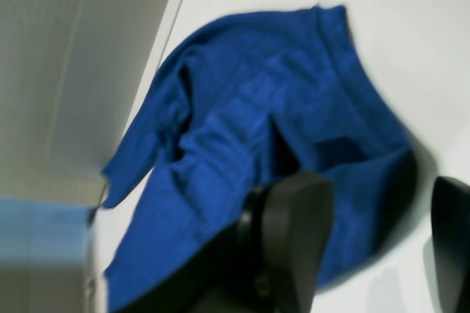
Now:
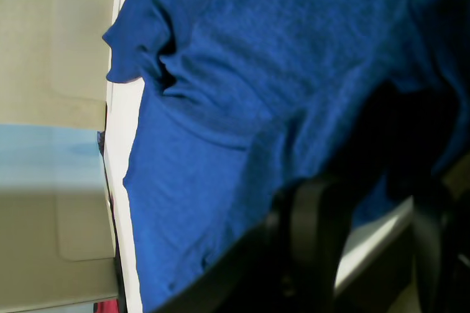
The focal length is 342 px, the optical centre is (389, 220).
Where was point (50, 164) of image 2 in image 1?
[27, 234]
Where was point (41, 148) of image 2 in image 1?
[21, 215]
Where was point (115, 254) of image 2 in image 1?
out of view
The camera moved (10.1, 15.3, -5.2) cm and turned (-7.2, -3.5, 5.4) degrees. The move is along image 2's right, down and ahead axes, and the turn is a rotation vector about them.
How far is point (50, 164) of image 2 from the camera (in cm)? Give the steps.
Match in image 1: (27, 234)
Lens distortion: too large to triangulate
Estimated depth ≈ 85.6 cm
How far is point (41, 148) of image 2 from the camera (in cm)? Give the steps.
Match in image 1: (21, 215)
Lens distortion: too large to triangulate
Estimated depth ≈ 86.4 cm
